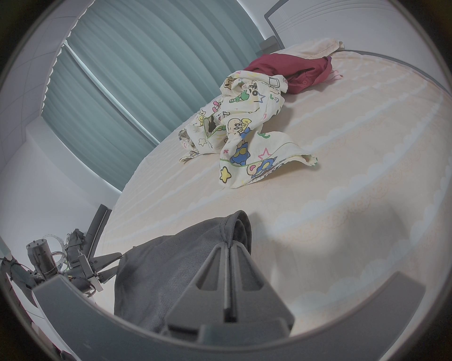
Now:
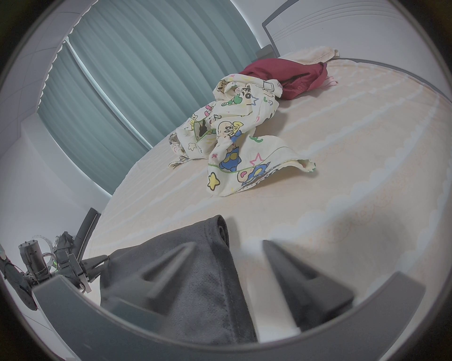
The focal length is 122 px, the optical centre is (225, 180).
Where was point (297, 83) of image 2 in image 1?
[302, 78]
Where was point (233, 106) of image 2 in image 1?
[240, 103]
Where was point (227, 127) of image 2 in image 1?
[236, 124]
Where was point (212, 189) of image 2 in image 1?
[225, 181]
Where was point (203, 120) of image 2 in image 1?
[212, 116]
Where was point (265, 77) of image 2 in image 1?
[270, 72]
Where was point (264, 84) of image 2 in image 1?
[270, 80]
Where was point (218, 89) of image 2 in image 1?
[225, 85]
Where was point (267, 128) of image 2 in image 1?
[273, 124]
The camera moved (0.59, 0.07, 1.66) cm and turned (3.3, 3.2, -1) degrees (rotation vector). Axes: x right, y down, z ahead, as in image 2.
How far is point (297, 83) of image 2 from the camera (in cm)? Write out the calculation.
Same point in image 1: (302, 78)
Lens distortion: too large to triangulate
Estimated depth: about 21.4 cm
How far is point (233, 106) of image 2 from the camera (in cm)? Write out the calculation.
Same point in image 1: (240, 103)
Lens distortion: too large to triangulate
Estimated depth: about 20.7 cm
